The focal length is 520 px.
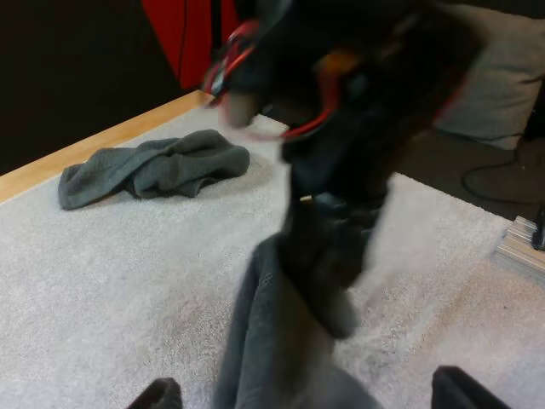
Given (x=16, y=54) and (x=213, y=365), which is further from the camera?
(x=16, y=54)

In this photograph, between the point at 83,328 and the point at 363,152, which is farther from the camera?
the point at 83,328

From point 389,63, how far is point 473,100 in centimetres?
102.2

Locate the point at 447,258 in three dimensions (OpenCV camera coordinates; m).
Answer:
(0.182, 0.049, 0.578)

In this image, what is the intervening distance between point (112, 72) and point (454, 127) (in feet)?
2.613

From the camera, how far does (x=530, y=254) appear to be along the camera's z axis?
1.860ft

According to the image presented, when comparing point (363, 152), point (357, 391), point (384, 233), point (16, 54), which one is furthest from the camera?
point (16, 54)

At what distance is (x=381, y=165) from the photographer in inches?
10.62

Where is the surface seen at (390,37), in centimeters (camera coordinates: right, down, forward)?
(4.7, -7.8, 23.0)

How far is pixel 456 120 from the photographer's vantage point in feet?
3.973

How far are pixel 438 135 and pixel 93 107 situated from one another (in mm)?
800

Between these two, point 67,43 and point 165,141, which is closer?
point 165,141

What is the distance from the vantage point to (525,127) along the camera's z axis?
1215mm

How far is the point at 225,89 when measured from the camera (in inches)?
10.01

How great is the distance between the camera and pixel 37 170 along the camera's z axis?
639 mm

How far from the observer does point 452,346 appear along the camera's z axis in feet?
1.606

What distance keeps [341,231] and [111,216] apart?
0.373 m

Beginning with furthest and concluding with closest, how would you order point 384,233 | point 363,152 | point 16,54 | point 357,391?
point 16,54 > point 384,233 > point 357,391 > point 363,152

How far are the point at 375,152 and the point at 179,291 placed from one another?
1.021 feet

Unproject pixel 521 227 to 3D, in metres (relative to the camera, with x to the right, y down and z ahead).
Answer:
(0.272, 0.016, 0.598)

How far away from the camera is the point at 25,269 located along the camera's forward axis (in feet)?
1.705

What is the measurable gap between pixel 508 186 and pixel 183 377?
0.880 m

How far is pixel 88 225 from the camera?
57.5cm
